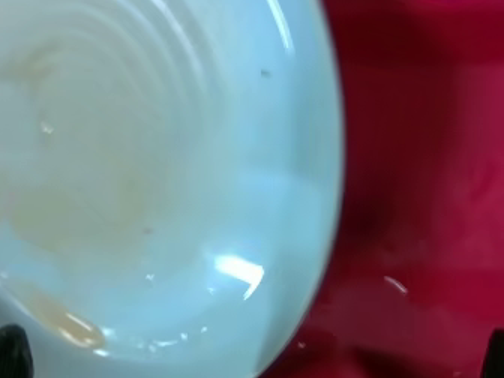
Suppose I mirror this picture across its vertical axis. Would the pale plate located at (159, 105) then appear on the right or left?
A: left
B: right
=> B
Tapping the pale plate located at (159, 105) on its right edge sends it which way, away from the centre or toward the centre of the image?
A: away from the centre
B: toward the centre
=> A
